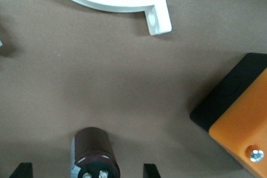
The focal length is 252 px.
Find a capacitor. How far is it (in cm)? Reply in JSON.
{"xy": [95, 165], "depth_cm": 14.7}
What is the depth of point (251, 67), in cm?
17.9
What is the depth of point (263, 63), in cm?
17.2
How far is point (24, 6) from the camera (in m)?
0.17
